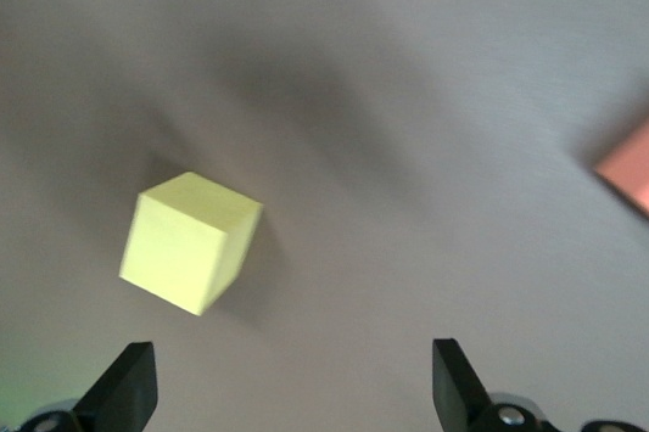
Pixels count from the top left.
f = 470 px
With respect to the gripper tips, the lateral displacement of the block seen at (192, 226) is 69 millimeters left.
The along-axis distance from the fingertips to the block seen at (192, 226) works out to 126 millimeters.
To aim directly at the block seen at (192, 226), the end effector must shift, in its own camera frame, up.
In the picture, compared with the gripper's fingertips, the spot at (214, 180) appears higher.
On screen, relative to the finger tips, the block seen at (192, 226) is higher.
